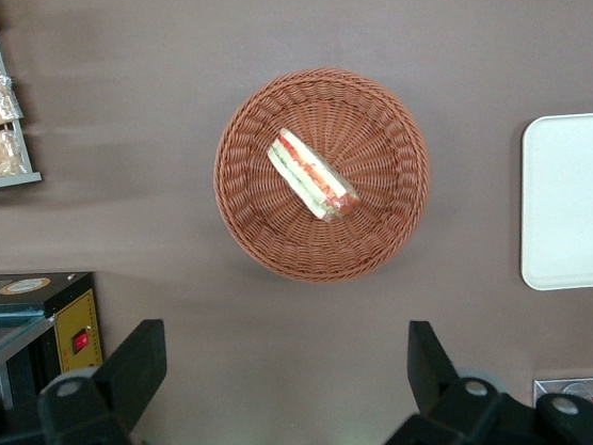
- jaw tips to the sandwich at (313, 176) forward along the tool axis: 14.0 inches
